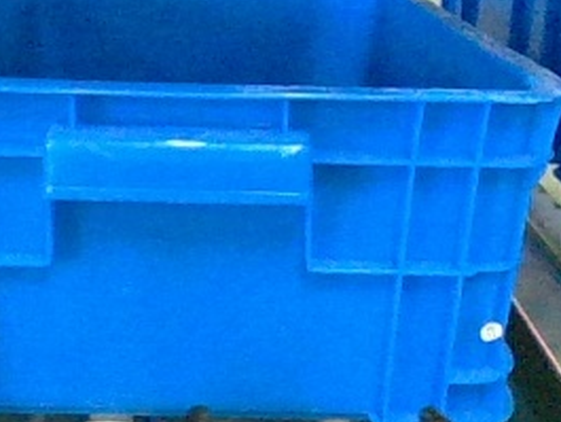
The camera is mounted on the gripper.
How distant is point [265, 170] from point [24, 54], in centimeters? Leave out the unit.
42.3
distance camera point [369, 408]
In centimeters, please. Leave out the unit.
38.9
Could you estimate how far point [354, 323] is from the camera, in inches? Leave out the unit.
14.6
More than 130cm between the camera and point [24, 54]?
no
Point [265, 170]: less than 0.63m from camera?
yes
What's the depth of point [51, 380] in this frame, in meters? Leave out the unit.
0.378
